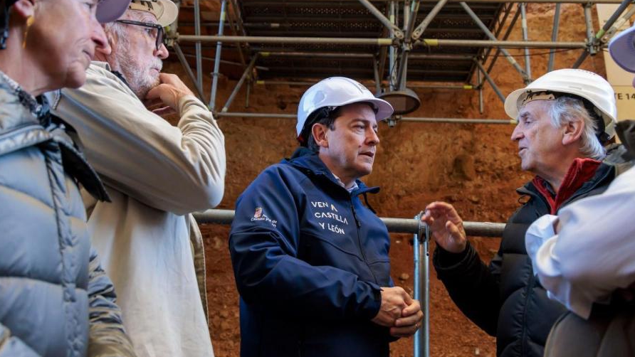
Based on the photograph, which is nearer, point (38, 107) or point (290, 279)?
point (38, 107)

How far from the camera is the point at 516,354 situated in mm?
2414

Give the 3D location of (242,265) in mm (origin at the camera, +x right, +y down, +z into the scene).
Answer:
(-274, 318, 2394)

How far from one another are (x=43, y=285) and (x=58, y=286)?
0.05 metres

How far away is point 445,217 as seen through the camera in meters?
2.89

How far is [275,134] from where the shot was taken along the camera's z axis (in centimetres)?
928

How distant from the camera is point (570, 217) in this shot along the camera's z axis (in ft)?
5.05

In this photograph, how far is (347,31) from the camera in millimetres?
8117

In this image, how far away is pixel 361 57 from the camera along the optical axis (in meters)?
8.37

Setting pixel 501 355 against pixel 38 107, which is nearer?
pixel 38 107

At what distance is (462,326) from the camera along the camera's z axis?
7830 mm

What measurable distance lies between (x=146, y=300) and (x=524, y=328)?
1380mm

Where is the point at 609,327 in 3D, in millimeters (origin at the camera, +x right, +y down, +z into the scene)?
(678, 346, 1530)

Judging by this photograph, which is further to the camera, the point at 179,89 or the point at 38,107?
the point at 179,89

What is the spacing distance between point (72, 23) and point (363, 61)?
731 centimetres

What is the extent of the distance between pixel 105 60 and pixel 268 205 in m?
0.80

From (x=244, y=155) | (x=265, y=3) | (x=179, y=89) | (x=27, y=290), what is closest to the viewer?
(x=27, y=290)

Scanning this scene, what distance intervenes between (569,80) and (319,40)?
12.7ft

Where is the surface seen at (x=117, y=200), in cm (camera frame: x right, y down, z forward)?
(-58, 7, 190)

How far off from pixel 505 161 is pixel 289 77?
3.22m

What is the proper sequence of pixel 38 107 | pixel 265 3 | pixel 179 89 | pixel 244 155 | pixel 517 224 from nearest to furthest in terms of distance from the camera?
pixel 38 107
pixel 179 89
pixel 517 224
pixel 265 3
pixel 244 155

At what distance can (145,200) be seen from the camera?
1904mm

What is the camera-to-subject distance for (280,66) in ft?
29.7
